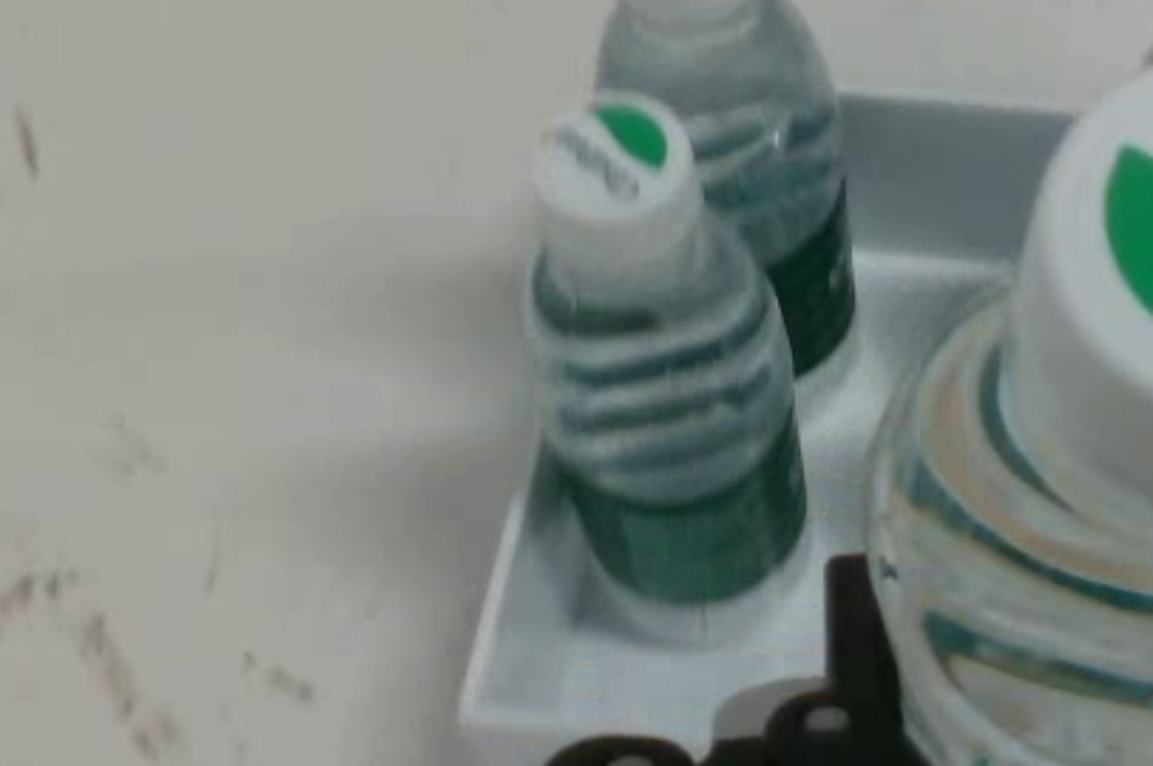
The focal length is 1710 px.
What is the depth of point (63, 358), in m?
0.537
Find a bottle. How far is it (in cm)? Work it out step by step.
Pixel: (663, 364)
Edge pixels: (534, 385), (785, 351)
Span in pixels = sqrt((785 - 534)^2 + (385 - 351)^2) = 253 px
Real span ≈ 5.5 cm
Distance = focal length * real span / span in pixels = 1710 * 5.5 / 253 = 37.2 cm
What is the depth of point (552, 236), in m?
0.329
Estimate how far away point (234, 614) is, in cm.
49.2
